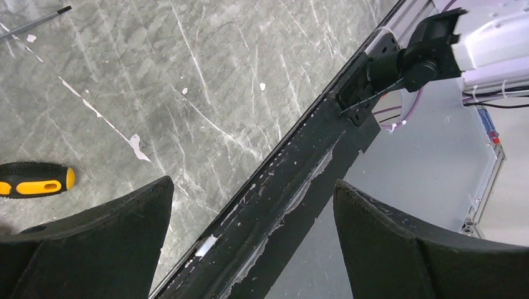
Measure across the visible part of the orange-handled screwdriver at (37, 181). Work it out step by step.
Real span ≈ 3.0 cm
Edges: (37, 162), (37, 197)
Span in pixels = 197 - 162 = 35 px
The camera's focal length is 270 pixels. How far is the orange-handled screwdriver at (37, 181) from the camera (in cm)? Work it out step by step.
Depth = focal length · real span / span in pixels = 270 · 3.0 / 35 = 23.1 cm
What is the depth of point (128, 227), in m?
0.099
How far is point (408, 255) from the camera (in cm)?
7.1
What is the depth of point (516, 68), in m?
0.586
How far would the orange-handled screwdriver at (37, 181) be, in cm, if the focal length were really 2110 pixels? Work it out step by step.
Depth = focal length · real span / span in pixels = 2110 · 3.0 / 35 = 180.9 cm
